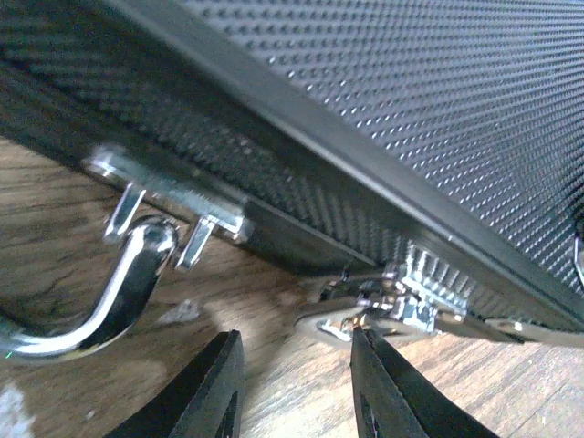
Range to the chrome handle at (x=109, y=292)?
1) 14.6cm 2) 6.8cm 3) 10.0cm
2)

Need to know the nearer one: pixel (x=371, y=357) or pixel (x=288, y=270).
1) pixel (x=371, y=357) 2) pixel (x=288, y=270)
1)

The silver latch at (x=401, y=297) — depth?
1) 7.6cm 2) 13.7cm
1)

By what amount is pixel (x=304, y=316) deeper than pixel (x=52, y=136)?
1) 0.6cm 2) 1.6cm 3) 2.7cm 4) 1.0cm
3)

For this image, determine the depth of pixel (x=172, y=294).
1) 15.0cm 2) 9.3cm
2)

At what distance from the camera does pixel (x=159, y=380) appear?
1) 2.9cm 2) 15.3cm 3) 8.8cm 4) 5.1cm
3)

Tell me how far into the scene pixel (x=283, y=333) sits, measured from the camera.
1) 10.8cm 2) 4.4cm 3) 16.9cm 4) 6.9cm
1)

